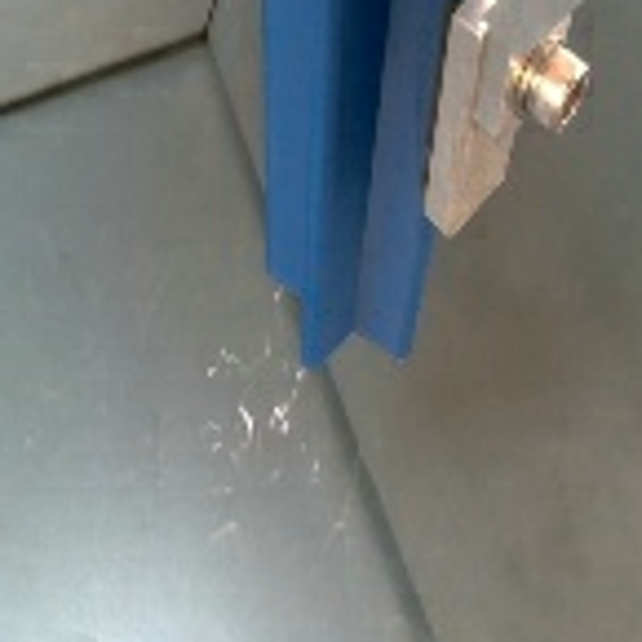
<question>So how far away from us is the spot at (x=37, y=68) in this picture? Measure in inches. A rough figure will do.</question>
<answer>14 in</answer>
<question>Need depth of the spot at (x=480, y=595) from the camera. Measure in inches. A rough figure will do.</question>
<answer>11 in</answer>
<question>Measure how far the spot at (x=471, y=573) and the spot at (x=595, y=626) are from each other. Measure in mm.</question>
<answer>46 mm</answer>
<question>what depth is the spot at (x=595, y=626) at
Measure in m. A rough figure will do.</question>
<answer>0.24 m</answer>
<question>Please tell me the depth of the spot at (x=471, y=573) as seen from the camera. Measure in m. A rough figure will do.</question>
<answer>0.27 m</answer>
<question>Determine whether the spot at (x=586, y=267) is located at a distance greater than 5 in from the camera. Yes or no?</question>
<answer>yes</answer>
